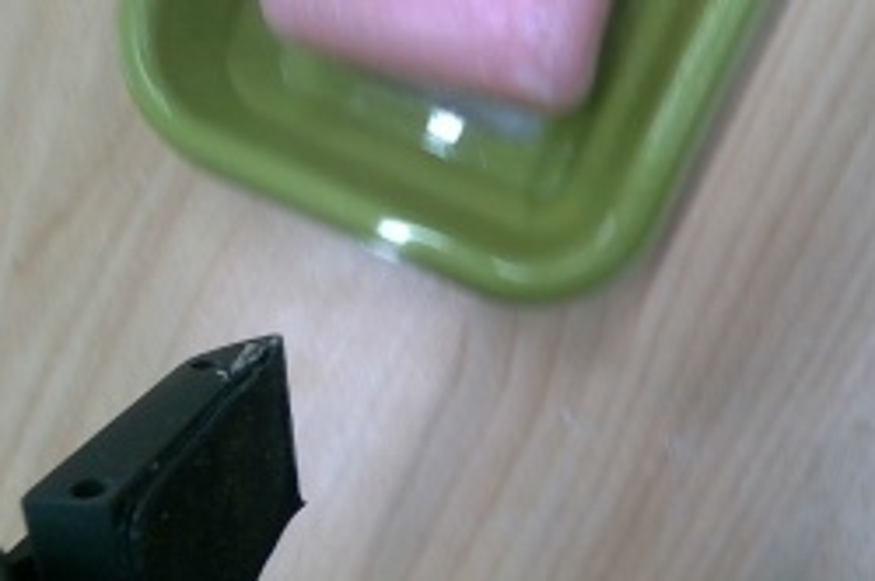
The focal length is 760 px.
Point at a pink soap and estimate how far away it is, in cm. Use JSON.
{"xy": [474, 19], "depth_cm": 10.8}
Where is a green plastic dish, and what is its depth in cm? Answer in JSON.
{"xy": [512, 197], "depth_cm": 14.0}
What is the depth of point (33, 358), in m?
0.170
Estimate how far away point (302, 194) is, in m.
0.119
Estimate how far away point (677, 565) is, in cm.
16.8
